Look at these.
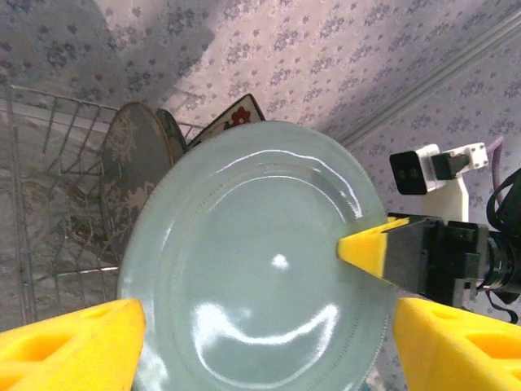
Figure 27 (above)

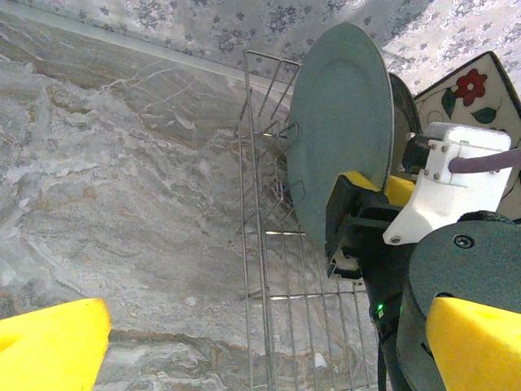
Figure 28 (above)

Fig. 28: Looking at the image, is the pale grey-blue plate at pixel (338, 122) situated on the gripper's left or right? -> Right, no doubt.
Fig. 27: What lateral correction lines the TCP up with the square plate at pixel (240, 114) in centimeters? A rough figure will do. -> Close to 4 cm left.
